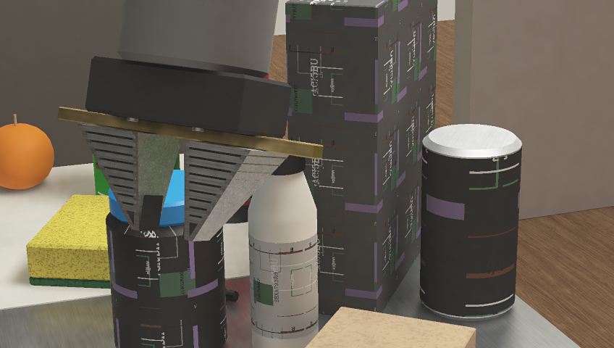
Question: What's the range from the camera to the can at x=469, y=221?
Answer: 78.3 cm

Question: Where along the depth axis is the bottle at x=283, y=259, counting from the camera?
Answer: 73.8 cm

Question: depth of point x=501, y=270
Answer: 80.0 cm

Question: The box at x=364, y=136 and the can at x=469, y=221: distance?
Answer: 8.9 cm

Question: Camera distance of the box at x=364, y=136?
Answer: 77.2 cm

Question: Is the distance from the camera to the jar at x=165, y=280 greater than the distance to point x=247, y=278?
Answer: No

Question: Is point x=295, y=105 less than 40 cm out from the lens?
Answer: No

